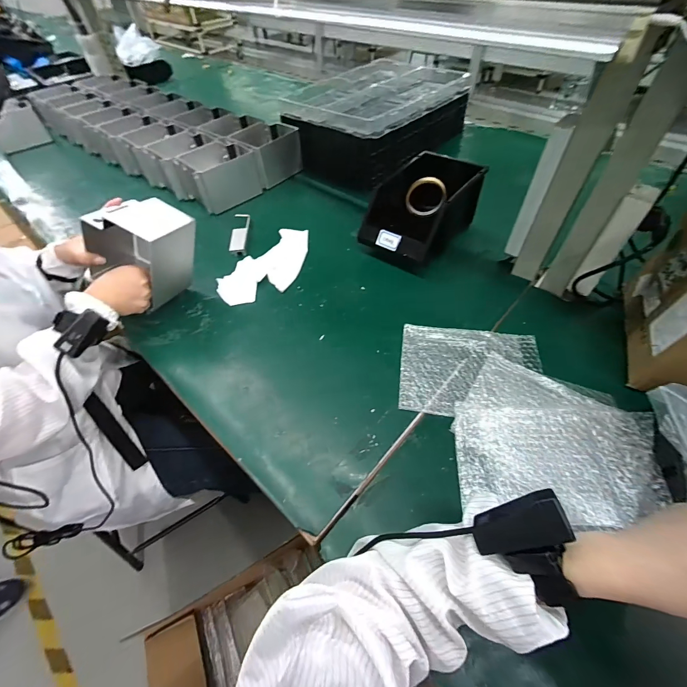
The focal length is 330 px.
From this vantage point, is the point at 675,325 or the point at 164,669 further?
the point at 164,669

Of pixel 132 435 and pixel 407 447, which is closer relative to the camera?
pixel 407 447

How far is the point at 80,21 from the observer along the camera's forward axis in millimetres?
1191

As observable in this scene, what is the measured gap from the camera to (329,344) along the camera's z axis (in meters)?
0.574

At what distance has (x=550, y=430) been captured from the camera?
438 mm

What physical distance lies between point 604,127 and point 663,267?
0.749ft

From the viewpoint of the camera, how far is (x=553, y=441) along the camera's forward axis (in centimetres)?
43.1

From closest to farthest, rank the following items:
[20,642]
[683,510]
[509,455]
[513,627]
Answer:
1. [513,627]
2. [683,510]
3. [509,455]
4. [20,642]

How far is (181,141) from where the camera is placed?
2.954 ft

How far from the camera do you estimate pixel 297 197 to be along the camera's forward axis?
2.870 feet

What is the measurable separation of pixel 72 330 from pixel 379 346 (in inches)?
17.54

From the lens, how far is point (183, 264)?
0.606m

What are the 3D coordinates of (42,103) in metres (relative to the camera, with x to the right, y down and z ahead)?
(-1.013, -0.807, 1.107)

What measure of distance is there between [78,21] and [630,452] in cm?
200.6

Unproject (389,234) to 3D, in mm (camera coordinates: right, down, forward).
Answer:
(91, -213, 645)

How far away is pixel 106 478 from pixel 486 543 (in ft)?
2.249

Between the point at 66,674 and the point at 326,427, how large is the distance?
40.46 inches

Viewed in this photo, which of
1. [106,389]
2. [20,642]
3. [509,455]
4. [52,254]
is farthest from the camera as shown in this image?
[20,642]

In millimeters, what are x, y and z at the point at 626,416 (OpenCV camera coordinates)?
(378, 98, 441)

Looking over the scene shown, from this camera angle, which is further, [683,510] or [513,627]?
[683,510]

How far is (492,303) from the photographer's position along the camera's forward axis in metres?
0.579

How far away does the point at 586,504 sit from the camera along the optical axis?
0.386m

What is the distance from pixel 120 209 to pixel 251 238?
0.283 m
